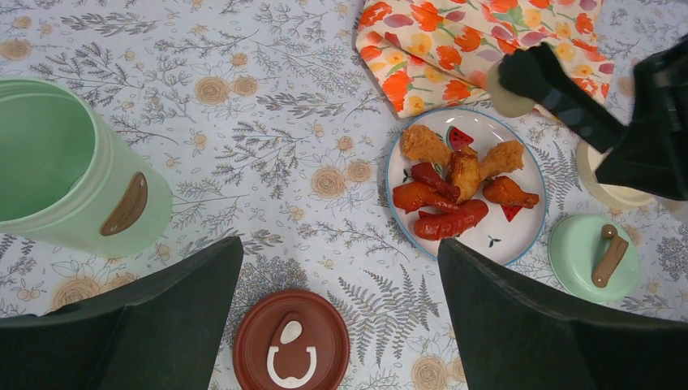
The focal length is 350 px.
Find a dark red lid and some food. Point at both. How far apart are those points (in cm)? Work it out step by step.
Dark red lid: at (294, 310), depth ≈ 35.1 cm
Food: at (423, 174), depth ≈ 40.3 cm
Difference in the image plane ≈ 20.0 cm
Depth difference = 40.3 - 35.1 = 5.2 cm
Total distance = sqrt(difference in the image plane^2 + depth difference^2) = sqrt(20.0^2 + 5.2^2) = 20.7 cm
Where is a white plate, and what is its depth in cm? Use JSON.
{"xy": [502, 239], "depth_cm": 41.7}
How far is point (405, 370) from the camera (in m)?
0.367
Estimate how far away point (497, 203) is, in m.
0.410
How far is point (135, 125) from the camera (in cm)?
39.6
